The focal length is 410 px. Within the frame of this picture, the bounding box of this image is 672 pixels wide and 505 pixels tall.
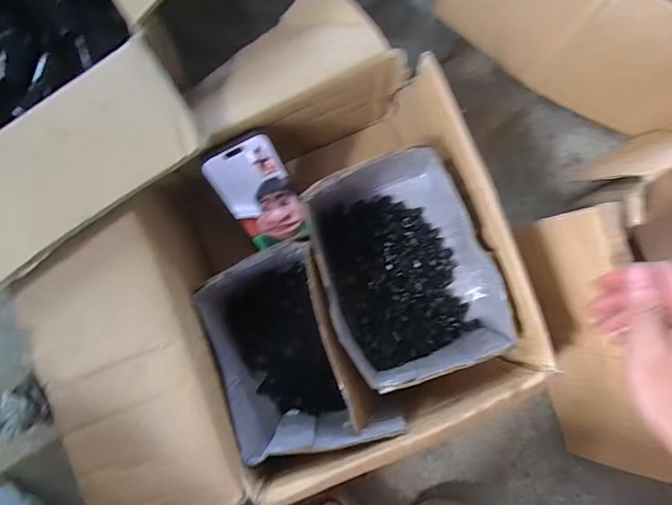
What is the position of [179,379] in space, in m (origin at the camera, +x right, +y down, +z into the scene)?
(-0.137, 0.111, 0.360)

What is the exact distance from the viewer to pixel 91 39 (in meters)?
0.47

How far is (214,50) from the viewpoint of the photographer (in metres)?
0.52

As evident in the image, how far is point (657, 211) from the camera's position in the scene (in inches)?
16.07

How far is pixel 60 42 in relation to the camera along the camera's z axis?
44.8 centimetres

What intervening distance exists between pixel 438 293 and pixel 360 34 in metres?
0.28

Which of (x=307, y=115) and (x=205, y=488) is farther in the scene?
(x=307, y=115)

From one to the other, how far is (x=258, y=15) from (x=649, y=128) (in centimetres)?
49.0

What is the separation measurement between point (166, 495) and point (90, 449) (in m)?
0.08

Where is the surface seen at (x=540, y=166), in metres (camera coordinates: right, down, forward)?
(0.250, -0.105, 0.502)

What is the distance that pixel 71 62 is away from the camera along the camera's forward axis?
1.483ft

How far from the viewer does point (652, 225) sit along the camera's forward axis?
407mm

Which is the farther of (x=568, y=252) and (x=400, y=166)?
(x=400, y=166)

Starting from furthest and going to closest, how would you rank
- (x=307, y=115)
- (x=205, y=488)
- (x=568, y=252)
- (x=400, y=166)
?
(x=400, y=166)
(x=307, y=115)
(x=568, y=252)
(x=205, y=488)

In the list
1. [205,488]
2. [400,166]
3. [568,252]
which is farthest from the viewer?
[400,166]

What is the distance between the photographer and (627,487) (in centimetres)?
46.9

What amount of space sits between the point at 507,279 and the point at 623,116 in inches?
10.68

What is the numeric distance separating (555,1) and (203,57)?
1.314ft

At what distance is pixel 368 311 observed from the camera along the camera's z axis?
44.9 cm

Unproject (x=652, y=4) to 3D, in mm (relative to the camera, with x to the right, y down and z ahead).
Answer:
(294, -230, 382)

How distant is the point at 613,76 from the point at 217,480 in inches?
22.21

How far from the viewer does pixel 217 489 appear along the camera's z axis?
1.143ft
